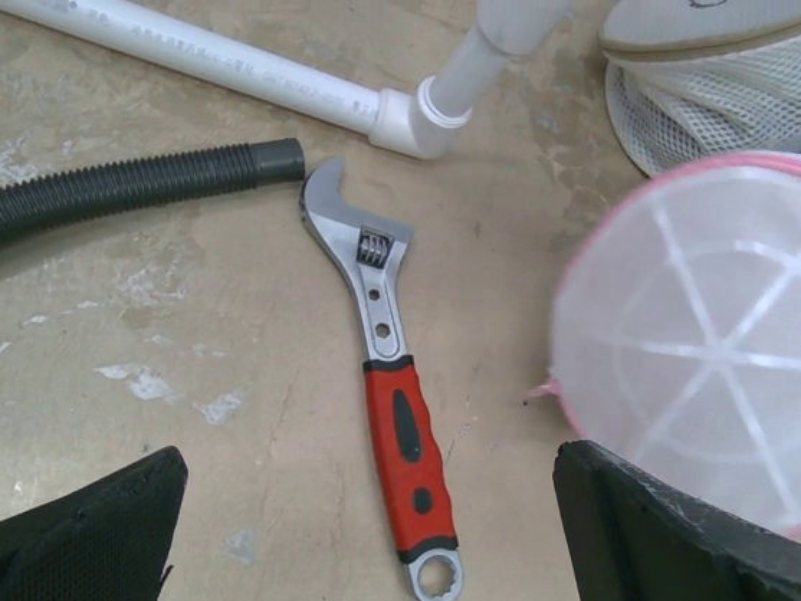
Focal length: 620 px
> If someone said the camera shows the lid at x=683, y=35 on the gripper's right, would you disagree or agree?
agree
> Which half of the photo would a careless crop have to discard to lose the laundry bag at x=760, y=279, right or left?
right
> Tapping the laundry bag at x=760, y=279 on its right edge sends it which way, toward the centre or away from the centre of the image?
toward the centre
